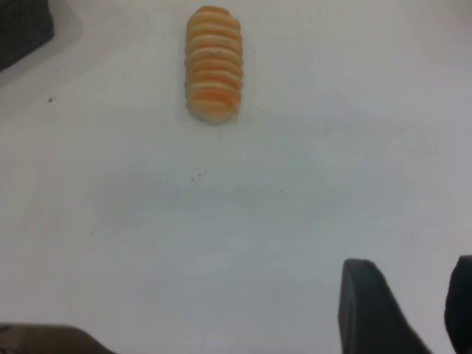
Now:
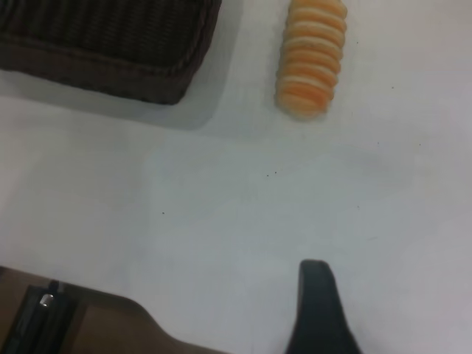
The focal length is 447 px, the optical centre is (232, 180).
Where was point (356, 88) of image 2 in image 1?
[261, 90]
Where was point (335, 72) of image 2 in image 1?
[238, 76]
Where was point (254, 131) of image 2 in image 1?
[172, 141]
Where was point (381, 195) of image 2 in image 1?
[299, 178]
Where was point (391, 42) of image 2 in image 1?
[284, 47]
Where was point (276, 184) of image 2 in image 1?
[201, 185]
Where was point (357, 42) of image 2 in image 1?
[254, 51]
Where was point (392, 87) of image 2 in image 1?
[292, 85]
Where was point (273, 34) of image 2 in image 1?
[177, 53]
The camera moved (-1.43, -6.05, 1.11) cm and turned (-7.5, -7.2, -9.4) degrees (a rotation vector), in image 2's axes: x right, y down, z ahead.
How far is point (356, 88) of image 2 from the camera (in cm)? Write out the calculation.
Same point in image 1: (261, 90)
Lens distortion: small
Without the rotation = (261, 90) rotated by (7.5, 7.2, 9.4) degrees = (340, 36)
Shift in y = 36 - 88 = -52 px
Pixels from centre = 36 - 180 = -144 px
Depth = (focal length · move down - pixels from centre · move ahead) / shift = (447 · (-6.05) - (-144) · 1.11) / (-52) = (-2704.35 - (-159.84)) / (-52) = -2544.51 / (-52) = 48.9 cm
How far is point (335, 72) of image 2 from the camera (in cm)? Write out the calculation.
Same point in image 1: (238, 76)
Lens distortion: small
Without the rotation = (238, 76) rotated by (7.5, 7.2, 9.4) degrees = (319, 18)
Shift in y = 18 - 72 = -54 px
Pixels from centre = 18 - 180 = -162 px
Depth = (focal length · move down - pixels from centre · move ahead) / shift = (447 · (-6.05) - (-162) · 1.11) / (-54) = (-2704.35 - (-179.82)) / (-54) = -2524.53 / (-54) = 46.8 cm
